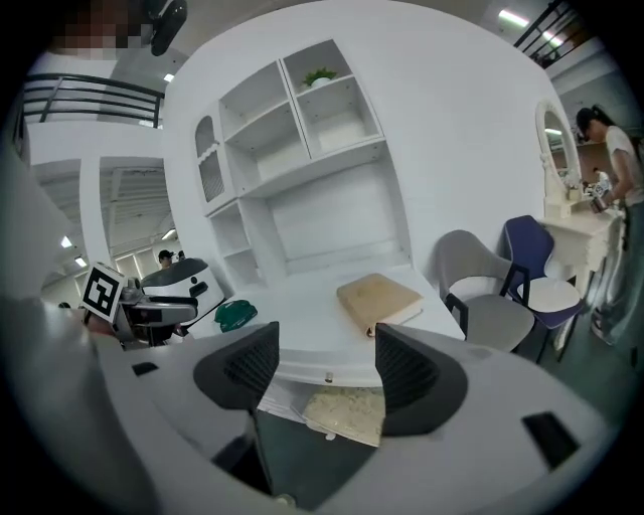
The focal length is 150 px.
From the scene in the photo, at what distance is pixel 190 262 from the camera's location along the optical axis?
36.76 inches

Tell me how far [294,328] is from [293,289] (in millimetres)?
306

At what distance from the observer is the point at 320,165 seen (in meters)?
0.607

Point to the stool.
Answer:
(346, 412)

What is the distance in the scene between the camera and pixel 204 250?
117.7 cm

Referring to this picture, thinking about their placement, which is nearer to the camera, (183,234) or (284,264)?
(284,264)

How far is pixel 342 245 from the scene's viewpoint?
87.1 centimetres

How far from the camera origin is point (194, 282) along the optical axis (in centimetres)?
90.0

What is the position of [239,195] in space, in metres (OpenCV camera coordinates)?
(-0.421, -0.285, 0.677)

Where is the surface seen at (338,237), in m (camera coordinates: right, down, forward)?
(0.082, -0.084, 0.864)

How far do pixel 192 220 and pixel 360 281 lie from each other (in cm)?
152.2

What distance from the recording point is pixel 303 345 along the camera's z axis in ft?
1.151

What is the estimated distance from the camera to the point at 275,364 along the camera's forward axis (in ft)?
0.282

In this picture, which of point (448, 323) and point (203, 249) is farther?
point (203, 249)

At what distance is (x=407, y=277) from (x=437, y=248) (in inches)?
15.16

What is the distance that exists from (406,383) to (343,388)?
0.614 meters

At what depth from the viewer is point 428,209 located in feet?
2.284
